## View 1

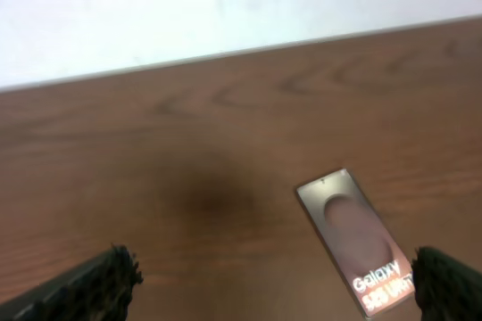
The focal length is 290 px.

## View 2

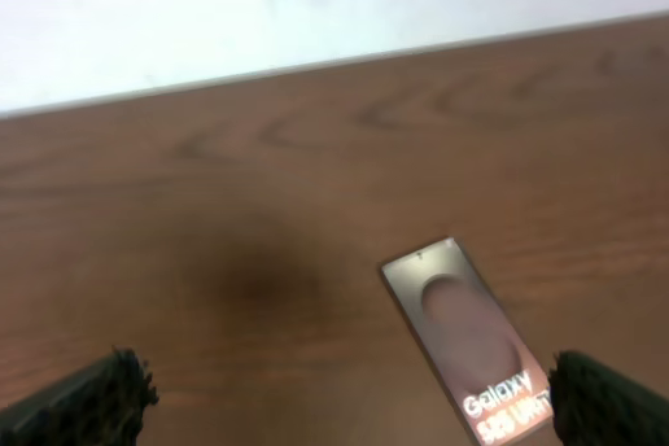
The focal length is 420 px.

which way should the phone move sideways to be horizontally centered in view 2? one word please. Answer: left
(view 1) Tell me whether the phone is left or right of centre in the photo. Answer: right
